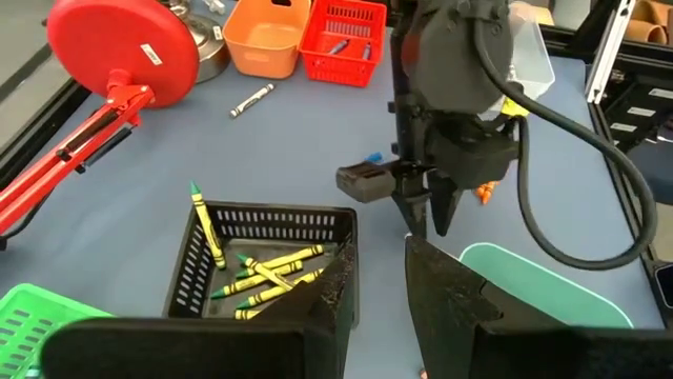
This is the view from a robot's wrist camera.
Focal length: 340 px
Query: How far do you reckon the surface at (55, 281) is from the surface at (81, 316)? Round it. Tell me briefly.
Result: Taking depth into account, the surface at (55, 281) and the surface at (81, 316) are 8 cm apart.
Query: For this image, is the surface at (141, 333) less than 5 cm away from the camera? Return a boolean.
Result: true
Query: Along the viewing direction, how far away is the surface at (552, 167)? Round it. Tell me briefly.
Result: Measured from the camera, the surface at (552, 167) is 45 cm away.
